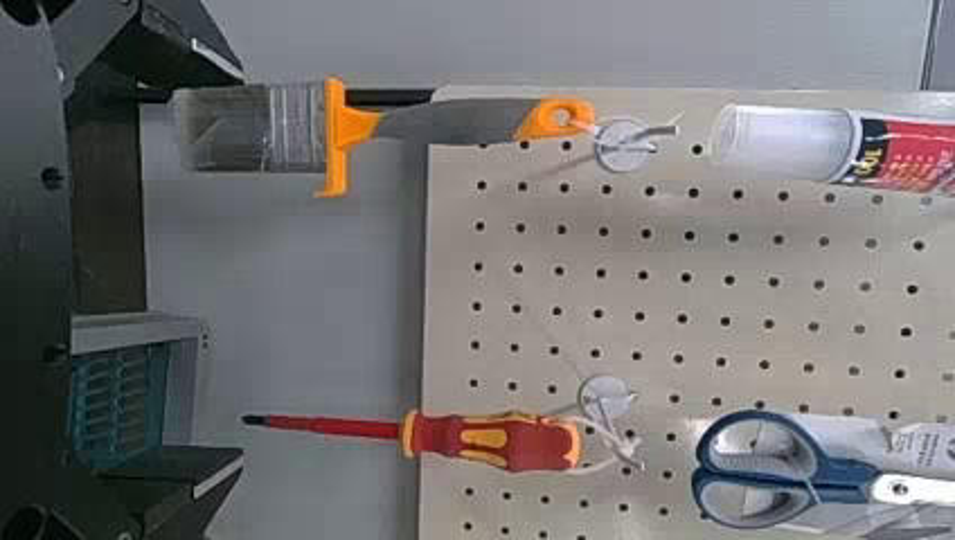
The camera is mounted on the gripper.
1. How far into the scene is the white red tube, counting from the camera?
about 22.5 centimeters
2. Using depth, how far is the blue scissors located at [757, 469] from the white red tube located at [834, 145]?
about 16.3 centimeters
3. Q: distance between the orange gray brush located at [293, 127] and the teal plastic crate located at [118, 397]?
about 17.7 centimeters
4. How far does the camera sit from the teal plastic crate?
about 26.6 centimeters
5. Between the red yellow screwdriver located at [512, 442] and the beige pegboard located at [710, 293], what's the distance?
about 17.7 centimeters
